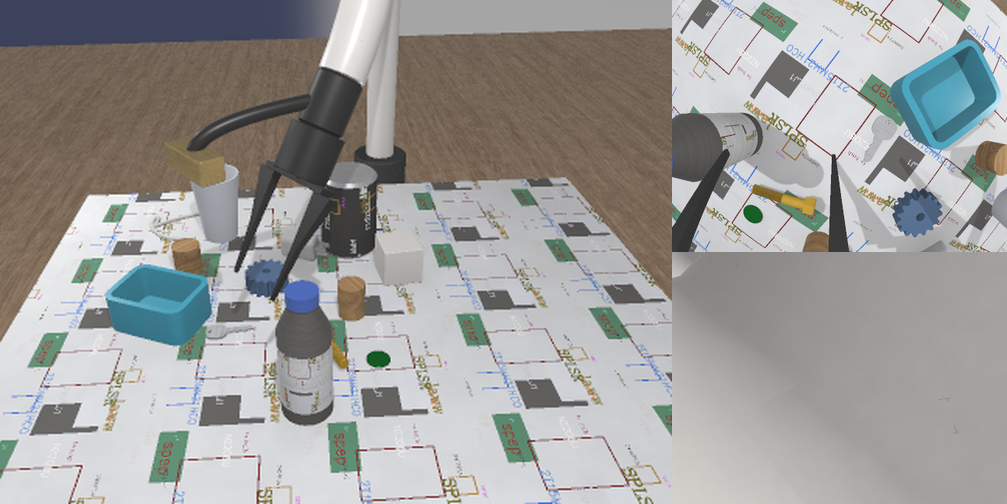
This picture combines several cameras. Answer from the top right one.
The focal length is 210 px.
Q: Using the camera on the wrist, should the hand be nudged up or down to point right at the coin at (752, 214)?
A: Down.
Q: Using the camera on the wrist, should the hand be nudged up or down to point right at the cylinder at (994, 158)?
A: Down.
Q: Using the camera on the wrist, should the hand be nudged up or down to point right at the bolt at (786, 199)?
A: Down.
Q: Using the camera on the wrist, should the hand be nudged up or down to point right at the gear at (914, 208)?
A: Down.
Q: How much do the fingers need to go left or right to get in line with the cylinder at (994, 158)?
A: Right: 20.0 cm.
